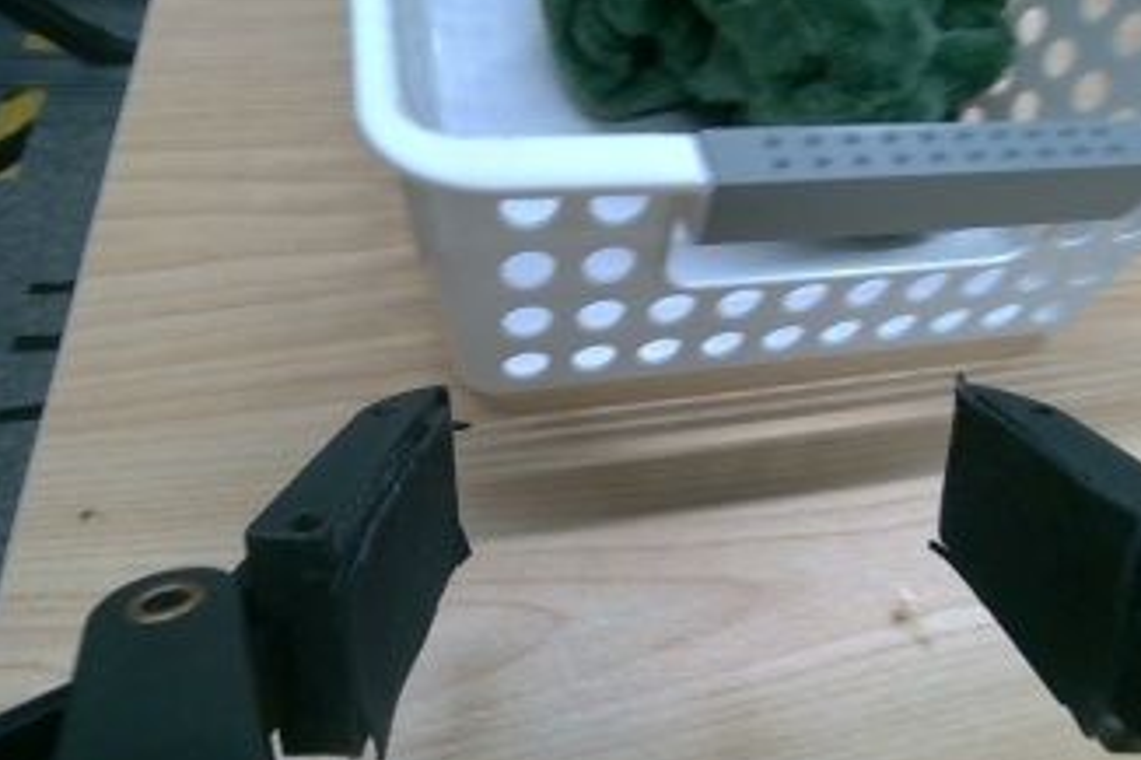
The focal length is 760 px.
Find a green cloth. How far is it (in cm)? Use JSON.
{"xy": [775, 43], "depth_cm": 16.7}
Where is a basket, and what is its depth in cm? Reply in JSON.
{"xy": [582, 288], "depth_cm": 13.5}
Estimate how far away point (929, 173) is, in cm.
11.3
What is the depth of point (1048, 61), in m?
0.193
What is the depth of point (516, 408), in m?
0.171
